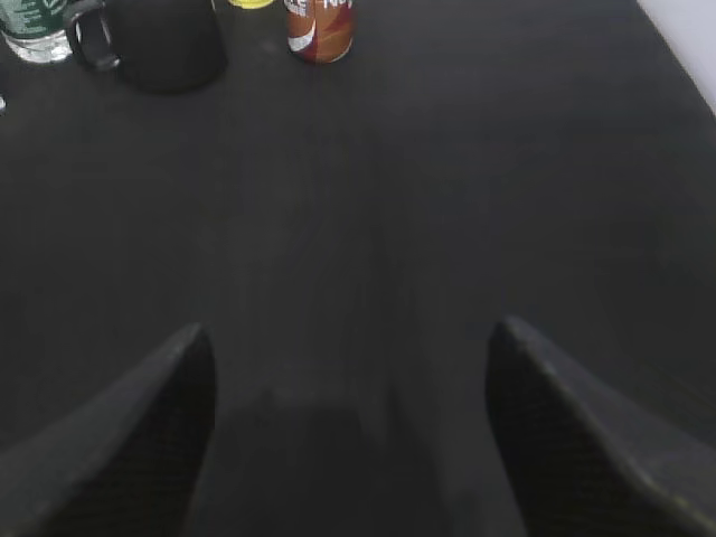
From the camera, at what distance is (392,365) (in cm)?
30.3

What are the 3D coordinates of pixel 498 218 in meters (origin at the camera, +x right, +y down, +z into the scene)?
(0.091, -0.020, 0.364)

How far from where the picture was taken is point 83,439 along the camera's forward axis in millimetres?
71

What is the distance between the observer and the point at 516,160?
0.396 m

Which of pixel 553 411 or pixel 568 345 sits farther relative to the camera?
pixel 568 345

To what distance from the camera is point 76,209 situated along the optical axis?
14.64 inches

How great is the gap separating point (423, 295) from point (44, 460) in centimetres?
27.3

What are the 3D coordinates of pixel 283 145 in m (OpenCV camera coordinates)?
(-0.057, -0.076, 0.408)

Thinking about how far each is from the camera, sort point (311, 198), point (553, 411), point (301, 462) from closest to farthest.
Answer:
point (553, 411)
point (301, 462)
point (311, 198)

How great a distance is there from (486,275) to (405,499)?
0.456 feet

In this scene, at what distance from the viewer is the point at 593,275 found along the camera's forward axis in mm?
337

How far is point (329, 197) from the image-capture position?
0.377 m

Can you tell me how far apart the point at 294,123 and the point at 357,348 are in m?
0.197

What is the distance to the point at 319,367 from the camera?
30.2 cm

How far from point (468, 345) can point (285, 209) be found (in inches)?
5.92

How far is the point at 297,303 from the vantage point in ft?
1.071

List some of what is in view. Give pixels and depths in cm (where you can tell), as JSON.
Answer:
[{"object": "bottle", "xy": [319, 27]}, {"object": "black mug", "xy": [169, 46], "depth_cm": 40.9}]

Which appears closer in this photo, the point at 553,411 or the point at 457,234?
the point at 553,411
